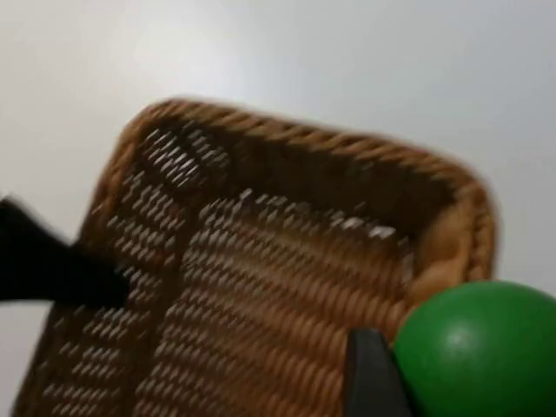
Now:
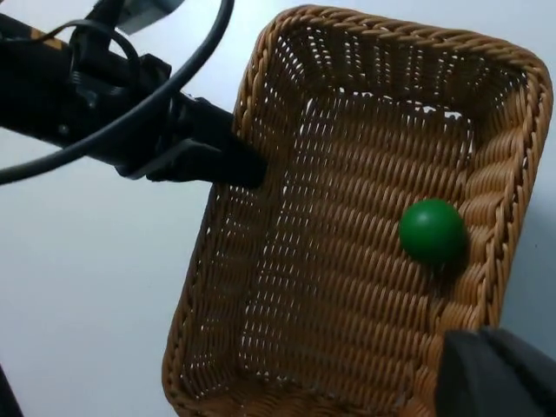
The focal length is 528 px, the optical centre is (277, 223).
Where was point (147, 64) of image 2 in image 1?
moved
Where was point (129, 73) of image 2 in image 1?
moved
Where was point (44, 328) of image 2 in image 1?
out of view
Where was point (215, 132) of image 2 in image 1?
moved
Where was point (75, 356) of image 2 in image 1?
out of view
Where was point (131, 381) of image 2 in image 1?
out of view
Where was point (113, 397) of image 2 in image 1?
out of view
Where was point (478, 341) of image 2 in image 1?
on the gripper
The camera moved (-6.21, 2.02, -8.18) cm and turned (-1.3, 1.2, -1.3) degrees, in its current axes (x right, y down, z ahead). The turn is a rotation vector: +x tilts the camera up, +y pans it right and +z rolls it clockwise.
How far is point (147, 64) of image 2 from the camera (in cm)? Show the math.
Same point in image 1: it moved, so can't triangulate
Depth by eye ≈ 30.5 cm
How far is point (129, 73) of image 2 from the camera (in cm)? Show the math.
Same point in image 1: it moved, so can't triangulate
Depth by eye ≈ 28.8 cm
